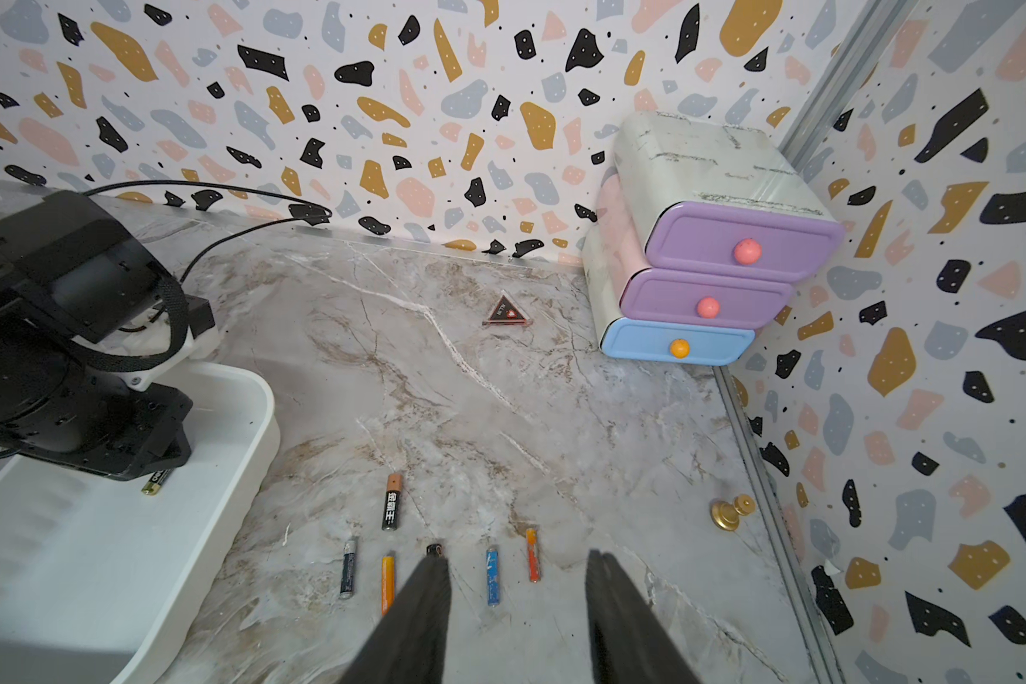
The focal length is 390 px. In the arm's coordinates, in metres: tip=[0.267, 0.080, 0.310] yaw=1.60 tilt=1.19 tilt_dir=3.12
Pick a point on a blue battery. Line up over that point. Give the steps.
Blue battery: pixel (490, 558)
Going straight down, the gripper lands at: (475, 679)
Offset right in the image ≈ 0.006 m
Offset up in the image ≈ 0.082 m
Image right, in the arm's axes = (cos(yaw), sin(yaw)) = (cos(1.60), sin(1.60)) = (-0.029, 1.000)
Image up, in the arm's axes = (-sin(yaw), cos(yaw)) = (-1.000, -0.029)
Move = offset right × image right + offset up × image up = 0.006 × (-0.029, 1.000) + 0.082 × (-1.000, -0.029) = (-0.082, 0.004) m
Target = tip + move = (0.267, 0.080) + (-0.082, 0.004) = (0.185, 0.084) m
Distance to move = √((-0.082)² + 0.004²) = 0.082 m
Lined up to begin with (within 0.02 m)? 0.082 ≥ 0.02, so no
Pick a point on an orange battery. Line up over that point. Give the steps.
Orange battery: pixel (533, 548)
Going straight down, the gripper lands at: (475, 679)
Offset right in the image ≈ 0.047 m
Offset up in the image ≈ 0.092 m
Image right, in the arm's axes = (cos(yaw), sin(yaw)) = (cos(1.60), sin(1.60)) = (-0.029, 1.000)
Image up, in the arm's axes = (-sin(yaw), cos(yaw)) = (-1.000, -0.029)
Move = offset right × image right + offset up × image up = 0.047 × (-0.029, 1.000) + 0.092 × (-1.000, -0.029) = (-0.093, 0.044) m
Target = tip + move = (0.267, 0.080) + (-0.093, 0.044) = (0.174, 0.124) m
Distance to move = √((-0.093)² + 0.044²) = 0.103 m
Lined up to begin with (within 0.02 m)? 0.103 ≥ 0.02, so no
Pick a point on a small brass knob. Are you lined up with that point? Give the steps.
Small brass knob: pixel (724, 511)
Going straight down, the gripper lands at: (475, 679)
Offset right in the image ≈ 0.252 m
Offset up in the image ≈ 0.135 m
Image right, in the arm's axes = (cos(yaw), sin(yaw)) = (cos(1.60), sin(1.60)) = (-0.029, 1.000)
Image up, in the arm's axes = (-sin(yaw), cos(yaw)) = (-1.000, -0.029)
Move = offset right × image right + offset up × image up = 0.252 × (-0.029, 1.000) + 0.135 × (-1.000, -0.029) = (-0.142, 0.248) m
Target = tip + move = (0.267, 0.080) + (-0.142, 0.248) = (0.125, 0.328) m
Distance to move = √((-0.142)² + 0.248²) = 0.286 m
Lined up (within 0.02 m)? 0.286 ≥ 0.02, so no
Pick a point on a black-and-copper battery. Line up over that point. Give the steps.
Black-and-copper battery: pixel (396, 477)
Going straight down, the gripper lands at: (475, 679)
Offset right in the image ≈ -0.091 m
Offset up in the image ≈ 0.145 m
Image right, in the arm's axes = (cos(yaw), sin(yaw)) = (cos(1.60), sin(1.60)) = (-0.029, 1.000)
Image up, in the arm's axes = (-sin(yaw), cos(yaw)) = (-1.000, -0.029)
Move = offset right × image right + offset up × image up = -0.091 × (-0.029, 1.000) + 0.145 × (-1.000, -0.029) = (-0.142, -0.095) m
Target = tip + move = (0.267, 0.080) + (-0.142, -0.095) = (0.125, -0.015) m
Distance to move = √((-0.142)² + (-0.095)²) = 0.171 m
Lined up to begin with (within 0.02 m)? 0.171 ≥ 0.02, so no
